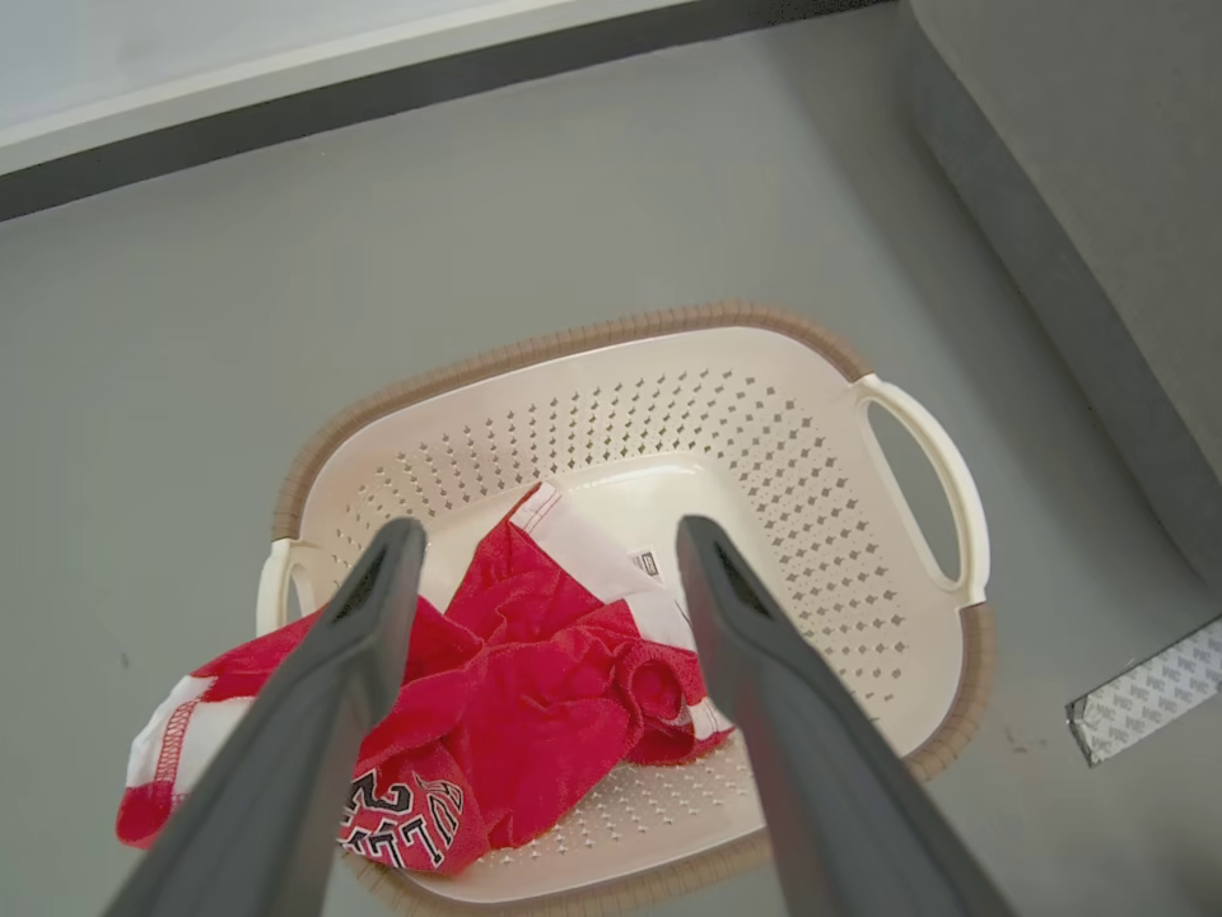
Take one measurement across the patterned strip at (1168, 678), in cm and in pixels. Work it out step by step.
Physical span ≈ 4.4 cm
Edge pixels: (1155, 655), (1187, 711)
Apparent span = √((1187 − 1155)² + (711 − 655)²) = 64 px
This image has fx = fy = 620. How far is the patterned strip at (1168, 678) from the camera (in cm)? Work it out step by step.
Depth = focal length × physical span / apparent span = 620 × 4.4 / 64 = 42.6 cm
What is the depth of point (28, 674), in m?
0.396
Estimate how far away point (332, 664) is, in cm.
7.7
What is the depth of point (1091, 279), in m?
0.381
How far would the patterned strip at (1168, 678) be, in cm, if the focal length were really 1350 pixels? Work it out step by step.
Depth = focal length × physical span / apparent span = 1350 × 4.4 / 64 = 92.8 cm
